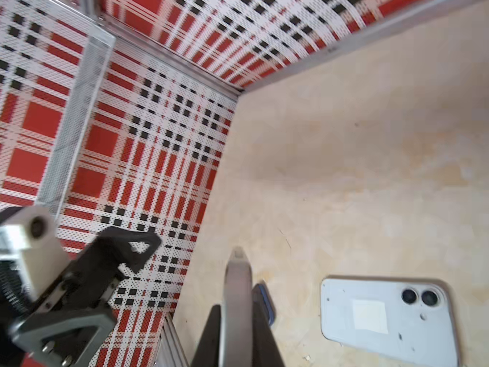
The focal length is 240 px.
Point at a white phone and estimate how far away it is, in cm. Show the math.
Position in the image: (386, 317)
Endpoints: (321, 321), (454, 328)
Apparent span = sqrt((454 - 321)**2 + (328 - 321)**2) = 133 px
Actual span ~ 14.3 cm
Distance = focal length * actual span / apparent span = 240 * 14.3 / 133 = 25.8 cm
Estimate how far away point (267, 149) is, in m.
0.57
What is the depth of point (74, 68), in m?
0.64
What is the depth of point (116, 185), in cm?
71.4
